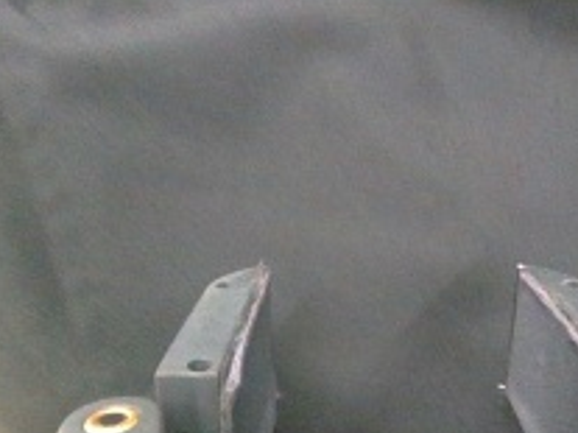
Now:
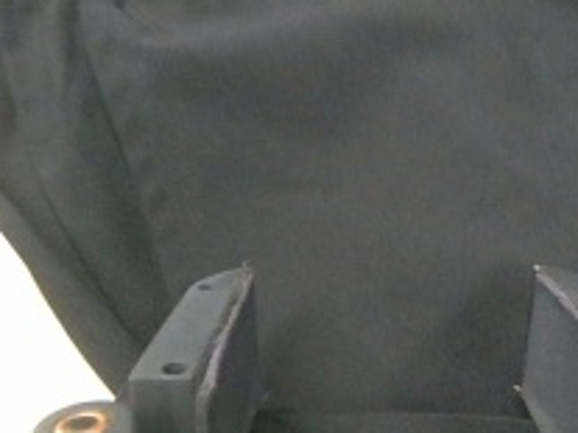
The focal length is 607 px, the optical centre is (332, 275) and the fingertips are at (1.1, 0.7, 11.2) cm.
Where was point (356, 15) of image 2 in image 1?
[260, 15]
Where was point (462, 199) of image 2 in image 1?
[379, 207]
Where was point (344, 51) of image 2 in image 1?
[250, 52]
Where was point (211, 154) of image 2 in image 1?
[114, 156]
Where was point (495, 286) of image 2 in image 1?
[433, 288]
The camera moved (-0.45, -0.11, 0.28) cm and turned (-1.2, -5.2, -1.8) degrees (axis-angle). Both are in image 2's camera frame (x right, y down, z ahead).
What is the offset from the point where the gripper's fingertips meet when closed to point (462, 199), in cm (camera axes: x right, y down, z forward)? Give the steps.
In image 1: (379, 207)
Lens distortion: small
Without the rotation = (379, 207) rotated by (1.2, 5.2, 1.8) degrees = (438, 196)
Parallax in x = 438 - 462 = -24 px
Pixels from centre = 438 - 332 = 106 px
Depth = (focal length * move right - pixels from centre * move ahead) / parallax = (607 * (-0.45) - 106 * 0.28) / (-24) = (-273.15 - 29.68) / (-24) = -302.83 / (-24) = 12.6 cm
Right of the camera = (x - centre x) * depth / focal length = (462 - 332) * 12.6 / 607 = 2.7 cm
Down from the camera = (y - centre y) * depth / focal length = (199 - 275) * 12.6 / 607 = -1.6 cm
From the fingertips = (right, down, depth) - fingertips = (2.7, -1.6, 12.6) - (1.1, 0.7, 11.2) = (1.6, -2.3, 1.4) cm
Between the fingers? no
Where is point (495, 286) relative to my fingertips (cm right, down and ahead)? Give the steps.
In image 1: (433, 288)
Lens distortion: small
Without the rotation = (433, 288) rotated by (1.2, 5.2, 1.8) degrees = (490, 280)
Parallax in y = 280 - 286 = -6 px, too small to triangulate
Depth ≈ 11.1 cm
Right of the camera = (x - centre x) * depth / focal length = (495 - 332) * 11.1 / 607 = 3.0 cm
Down from the camera = (y - centre y) * depth / focal length = (286 - 275) * 11.1 / 607 = 0.2 cm
From the fingertips = (right, down, depth) - fingertips = (3.0, 0.2, 11.1) - (1.1, 0.7, 11.2) = (1.9, -0.5, -0.1) cm
Between the fingers? yes
